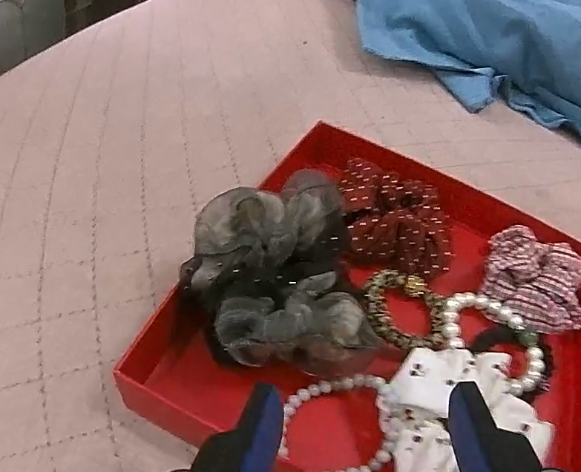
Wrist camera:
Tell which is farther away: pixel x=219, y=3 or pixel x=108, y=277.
pixel x=219, y=3
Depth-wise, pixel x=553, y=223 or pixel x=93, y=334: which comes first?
pixel x=93, y=334
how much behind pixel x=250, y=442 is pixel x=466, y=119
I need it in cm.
37.0
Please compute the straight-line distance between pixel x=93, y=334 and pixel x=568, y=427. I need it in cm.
27.8
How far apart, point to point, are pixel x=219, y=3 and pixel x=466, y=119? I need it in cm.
37.8
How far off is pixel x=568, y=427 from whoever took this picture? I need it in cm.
21.8
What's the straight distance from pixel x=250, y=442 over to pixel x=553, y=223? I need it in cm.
37.1
